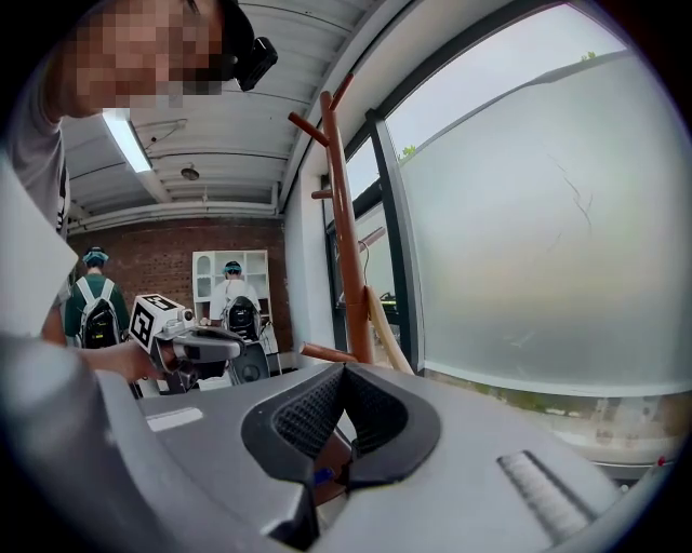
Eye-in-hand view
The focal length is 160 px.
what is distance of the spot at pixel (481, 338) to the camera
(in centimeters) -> 58.1
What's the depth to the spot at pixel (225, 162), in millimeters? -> 1460
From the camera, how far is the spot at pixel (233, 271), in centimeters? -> 153.1
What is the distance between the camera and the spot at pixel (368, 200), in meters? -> 1.094
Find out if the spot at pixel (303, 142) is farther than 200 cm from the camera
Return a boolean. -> False
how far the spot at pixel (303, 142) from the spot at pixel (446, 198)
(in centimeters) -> 143.3
